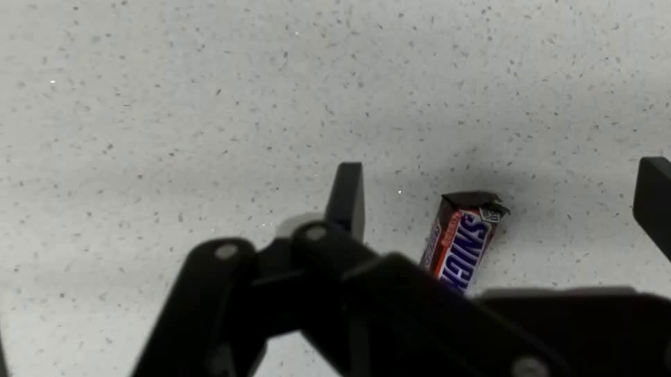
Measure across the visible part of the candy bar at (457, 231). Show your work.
True size ≈ 3.1 cm
Opposite edges: (435, 219), (487, 247)
Apparent size = sqrt((487 - 435)^2 + (247 - 219)^2) = 59 px
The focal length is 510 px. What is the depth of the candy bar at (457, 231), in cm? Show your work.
Distance = focal length * true size / apparent size = 510 * 3.1 / 59 = 26.8 cm
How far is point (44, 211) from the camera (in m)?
0.273
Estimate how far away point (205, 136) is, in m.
0.269
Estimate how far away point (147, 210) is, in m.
0.278
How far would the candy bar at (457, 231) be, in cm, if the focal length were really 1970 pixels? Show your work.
Distance = focal length * true size / apparent size = 1970 * 3.1 / 59 = 103.5 cm
